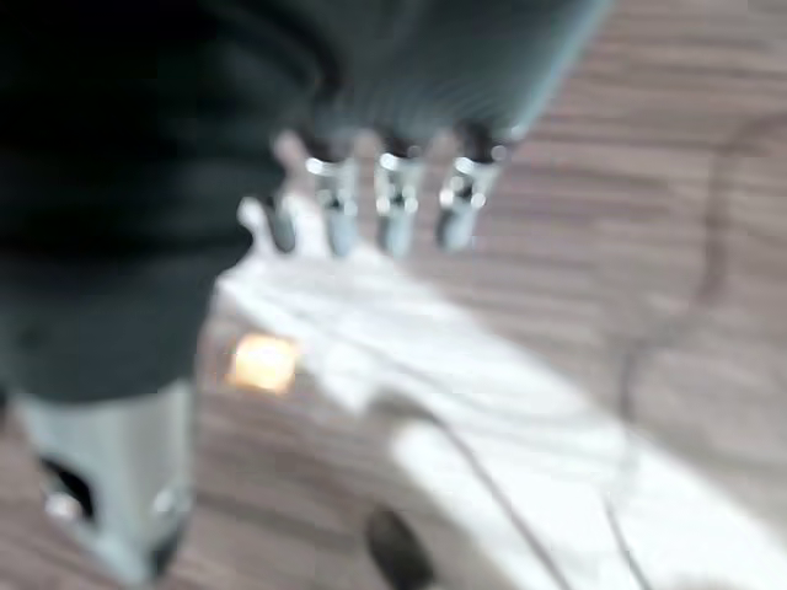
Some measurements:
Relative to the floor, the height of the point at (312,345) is 0.0 cm.
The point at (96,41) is 53.3 cm above the floor.
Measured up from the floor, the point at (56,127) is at 52.5 cm.
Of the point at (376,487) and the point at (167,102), the point at (167,102) is higher.
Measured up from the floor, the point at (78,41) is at 53.3 cm.
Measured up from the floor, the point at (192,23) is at 53.2 cm.
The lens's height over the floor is 55.6 cm.
